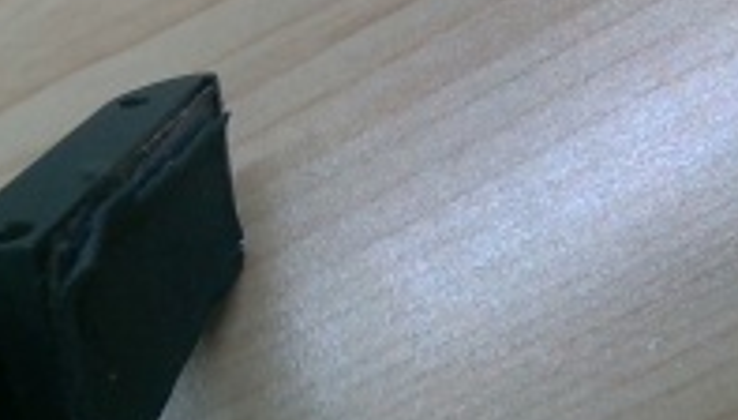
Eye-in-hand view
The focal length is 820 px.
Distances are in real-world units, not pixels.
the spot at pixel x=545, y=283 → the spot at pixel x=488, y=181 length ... 0.6 inches
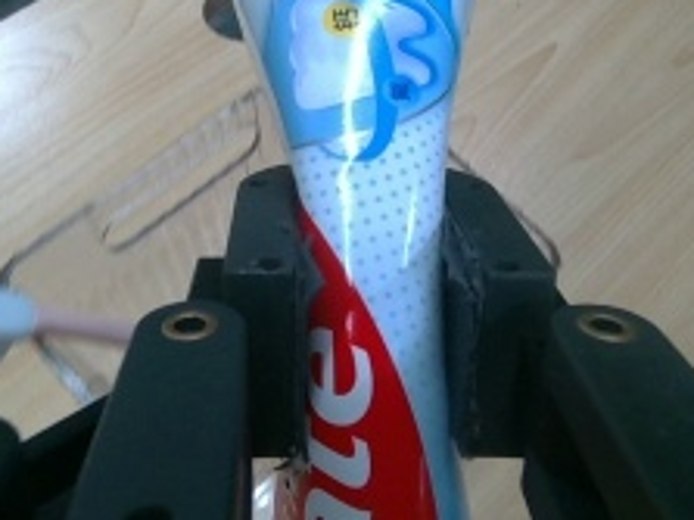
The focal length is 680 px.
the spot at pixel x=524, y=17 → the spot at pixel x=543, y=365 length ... 13.0 inches
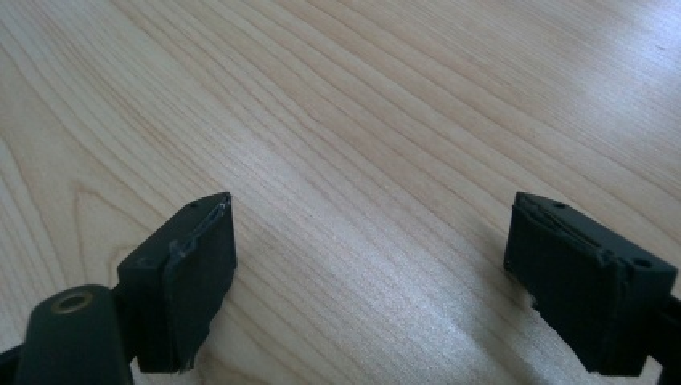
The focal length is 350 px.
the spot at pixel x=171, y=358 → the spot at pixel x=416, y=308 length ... 2.4 inches
